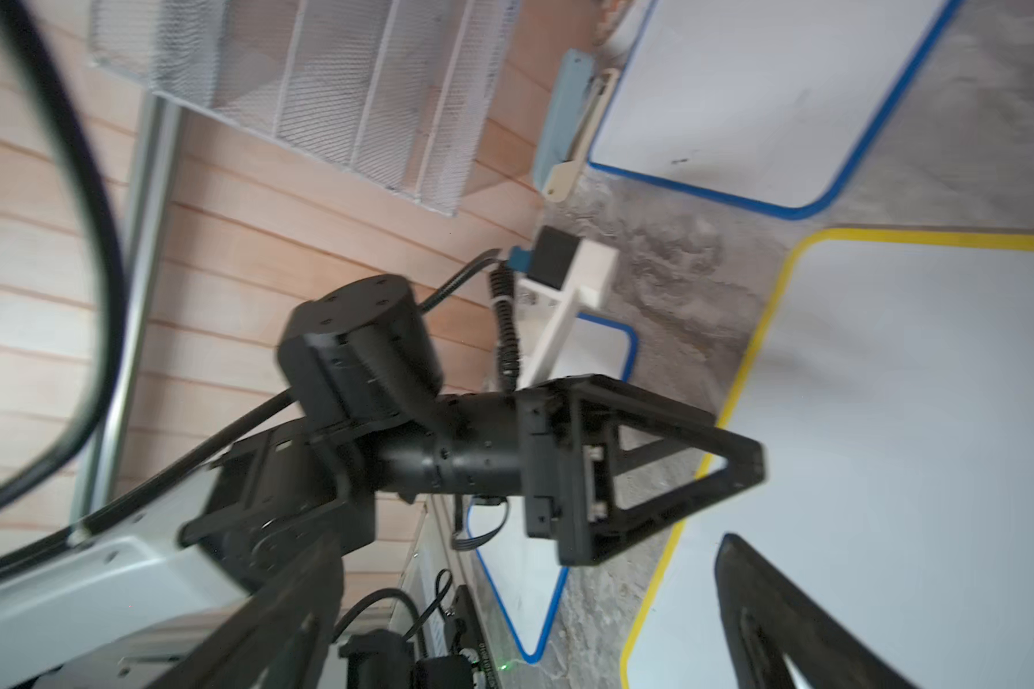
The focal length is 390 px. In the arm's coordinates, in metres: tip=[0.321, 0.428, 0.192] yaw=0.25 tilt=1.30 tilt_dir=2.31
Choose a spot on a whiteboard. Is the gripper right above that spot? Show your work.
Whiteboard: at (920, 392)
Going straight down, the gripper lands at: (872, 577)
Offset right in the image ≈ 0.044 m
Offset up in the image ≈ 0.064 m
Image right, in the arm's axes = (cos(yaw), sin(yaw)) = (cos(0.25), sin(0.25)) = (0.969, 0.247)
Image up, in the arm's axes = (-sin(yaw), cos(yaw)) = (-0.247, 0.969)
Move = offset right × image right + offset up × image up = 0.044 × (0.969, 0.247) + 0.064 × (-0.247, 0.969) = (0.027, 0.073) m
New position = tip + move = (0.321, 0.428) + (0.027, 0.073) = (0.348, 0.501) m
Distance to move = √(0.027² + 0.073²) = 0.078 m
Lined up (within 0.02 m)? 0.078 ≥ 0.02, so no
